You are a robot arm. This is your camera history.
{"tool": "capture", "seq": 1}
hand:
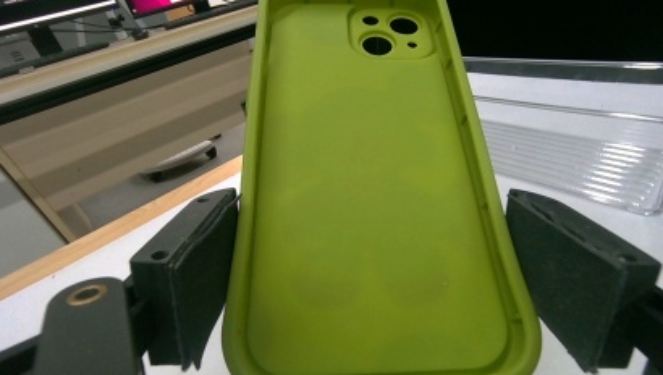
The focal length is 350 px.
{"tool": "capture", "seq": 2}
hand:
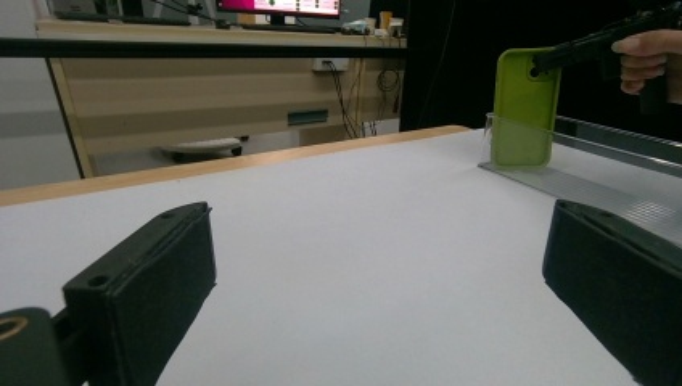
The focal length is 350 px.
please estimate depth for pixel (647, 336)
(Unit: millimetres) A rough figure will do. 67 millimetres
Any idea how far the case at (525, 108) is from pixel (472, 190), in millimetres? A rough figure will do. 152 millimetres
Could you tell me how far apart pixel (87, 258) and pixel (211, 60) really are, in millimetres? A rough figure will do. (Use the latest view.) 1222 millimetres
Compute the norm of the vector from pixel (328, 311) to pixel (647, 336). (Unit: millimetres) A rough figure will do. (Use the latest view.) 174 millimetres
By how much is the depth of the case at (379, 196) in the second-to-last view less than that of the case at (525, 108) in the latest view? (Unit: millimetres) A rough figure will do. 361 millimetres
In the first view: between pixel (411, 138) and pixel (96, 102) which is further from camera Pixel (96, 102)
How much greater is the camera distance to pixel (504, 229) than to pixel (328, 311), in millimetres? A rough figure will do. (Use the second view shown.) 108 millimetres
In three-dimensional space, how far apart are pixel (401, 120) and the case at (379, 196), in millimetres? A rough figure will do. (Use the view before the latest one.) 29 millimetres
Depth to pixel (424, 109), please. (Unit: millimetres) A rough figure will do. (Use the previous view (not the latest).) 116 millimetres
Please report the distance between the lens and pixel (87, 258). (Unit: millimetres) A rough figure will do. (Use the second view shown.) 252 millimetres
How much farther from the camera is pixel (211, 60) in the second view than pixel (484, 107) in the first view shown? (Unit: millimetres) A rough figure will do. 863 millimetres
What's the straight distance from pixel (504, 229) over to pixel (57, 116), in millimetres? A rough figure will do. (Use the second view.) 1336 millimetres
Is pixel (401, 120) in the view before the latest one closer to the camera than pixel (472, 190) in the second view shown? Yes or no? Yes
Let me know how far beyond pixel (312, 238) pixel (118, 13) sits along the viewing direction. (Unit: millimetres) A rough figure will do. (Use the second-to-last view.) 1685 millimetres
